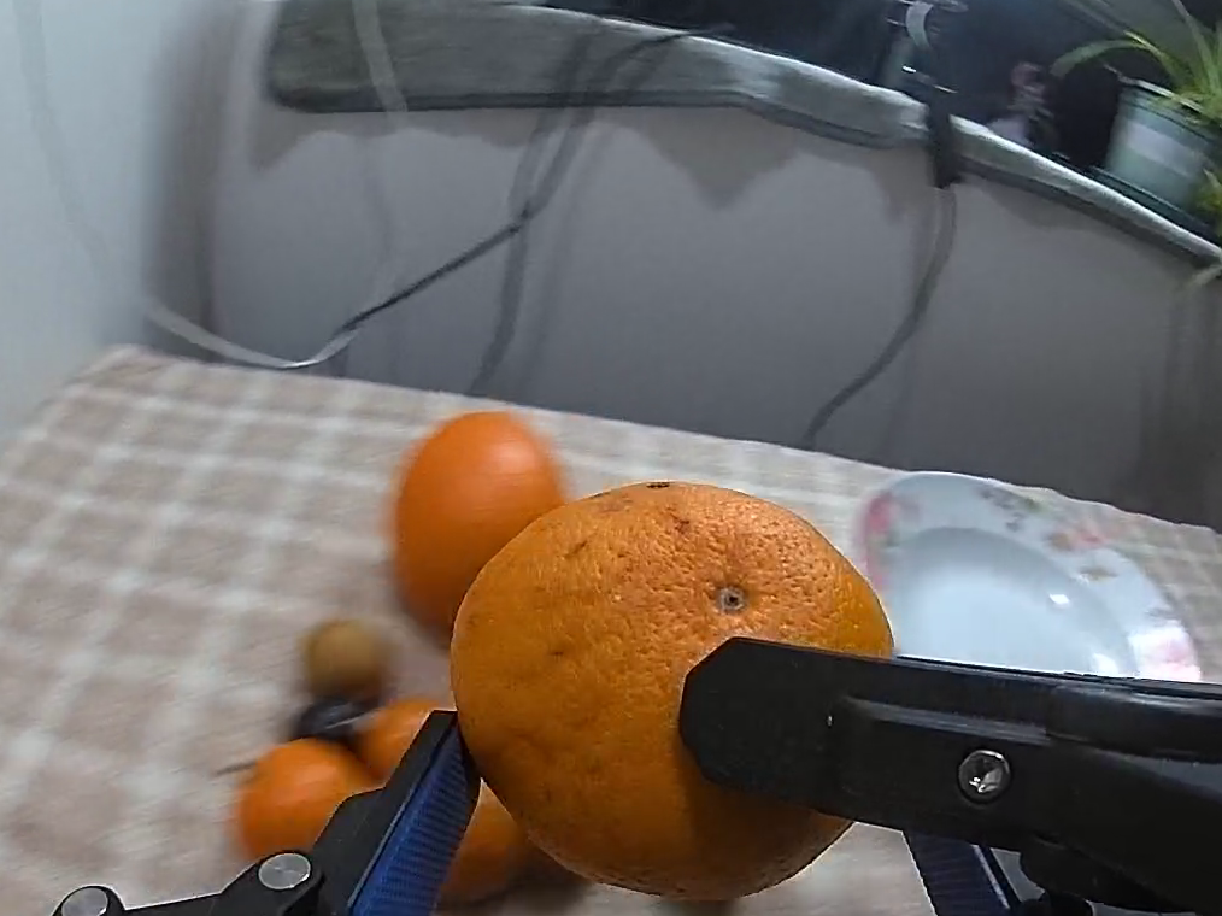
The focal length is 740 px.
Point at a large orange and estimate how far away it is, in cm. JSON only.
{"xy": [581, 632], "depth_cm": 10.0}
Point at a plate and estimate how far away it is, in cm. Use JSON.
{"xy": [983, 571], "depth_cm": 32.9}
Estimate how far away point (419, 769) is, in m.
0.095
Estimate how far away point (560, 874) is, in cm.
18.3
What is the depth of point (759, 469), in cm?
37.0
